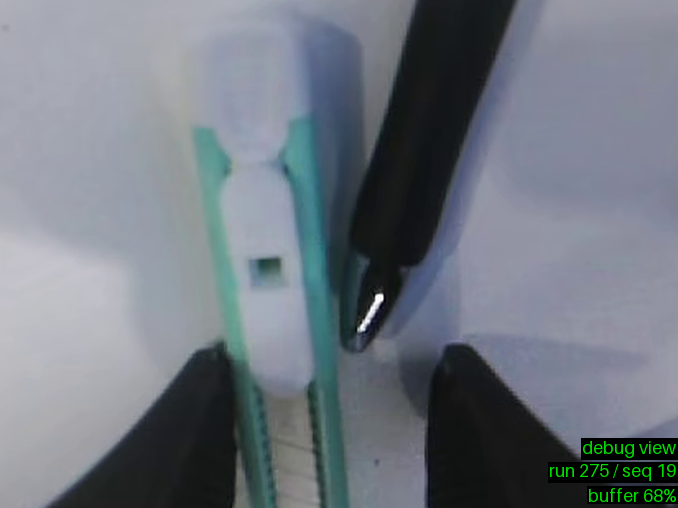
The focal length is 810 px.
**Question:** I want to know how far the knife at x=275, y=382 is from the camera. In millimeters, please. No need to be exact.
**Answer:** around 111 millimetres

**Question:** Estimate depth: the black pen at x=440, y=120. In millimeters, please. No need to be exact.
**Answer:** around 102 millimetres

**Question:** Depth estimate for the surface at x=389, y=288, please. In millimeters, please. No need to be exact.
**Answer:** around 113 millimetres

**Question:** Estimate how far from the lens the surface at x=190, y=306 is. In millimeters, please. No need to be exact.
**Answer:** around 122 millimetres

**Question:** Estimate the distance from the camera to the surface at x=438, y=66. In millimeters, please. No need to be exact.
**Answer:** around 99 millimetres

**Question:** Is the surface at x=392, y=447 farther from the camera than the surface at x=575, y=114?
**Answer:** yep

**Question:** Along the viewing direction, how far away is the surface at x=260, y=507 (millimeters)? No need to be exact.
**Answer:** around 126 millimetres

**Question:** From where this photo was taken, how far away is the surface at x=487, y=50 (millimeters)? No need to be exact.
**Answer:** around 99 millimetres

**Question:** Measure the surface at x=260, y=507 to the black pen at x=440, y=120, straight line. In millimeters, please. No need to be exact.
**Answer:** around 65 millimetres

